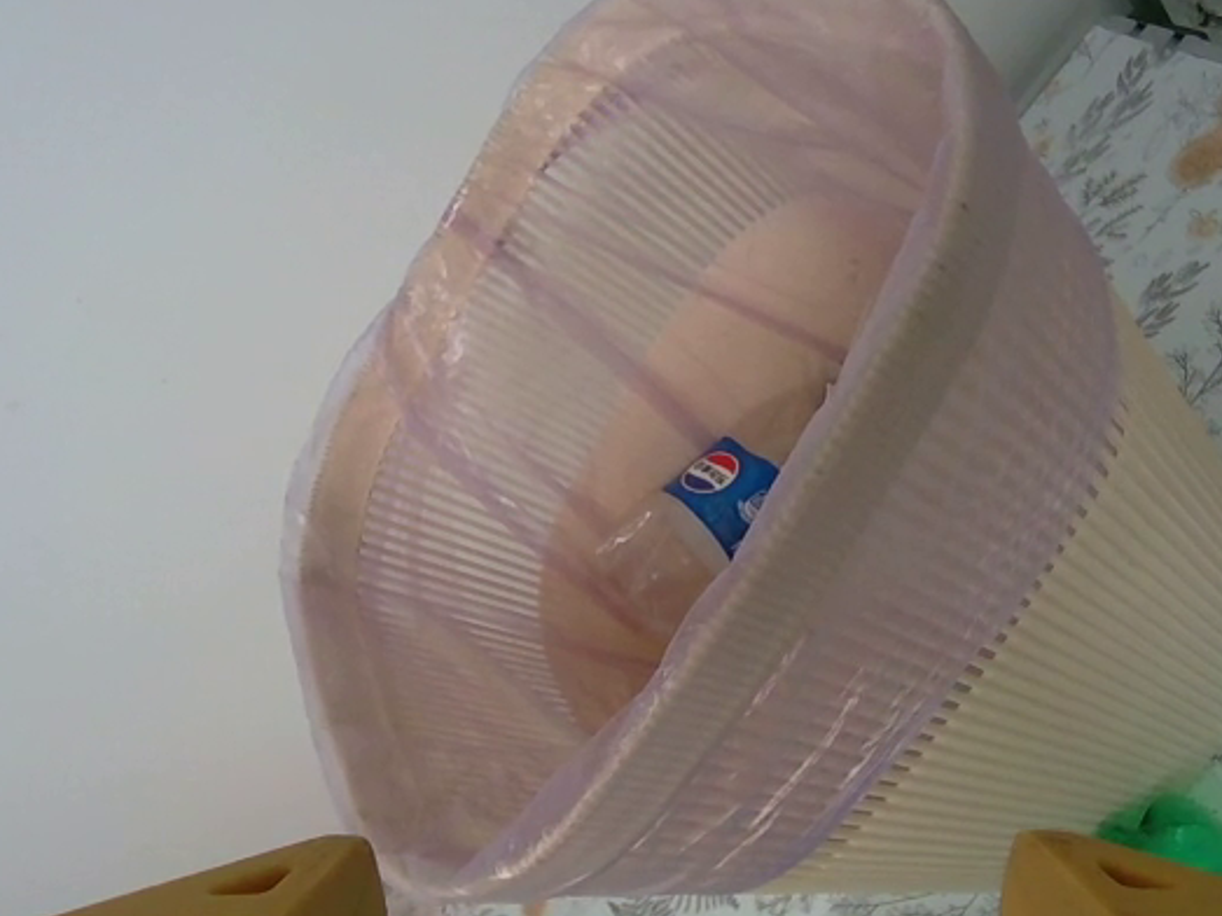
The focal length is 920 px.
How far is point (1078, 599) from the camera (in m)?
0.245
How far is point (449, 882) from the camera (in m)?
0.206
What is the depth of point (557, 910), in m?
0.636
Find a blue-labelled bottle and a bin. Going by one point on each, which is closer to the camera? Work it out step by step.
Blue-labelled bottle: pixel (720, 498), depth ≈ 40.0 cm
Bin: pixel (1036, 573), depth ≈ 22.5 cm
Comparison: 22.5 < 40.0
Closer: bin
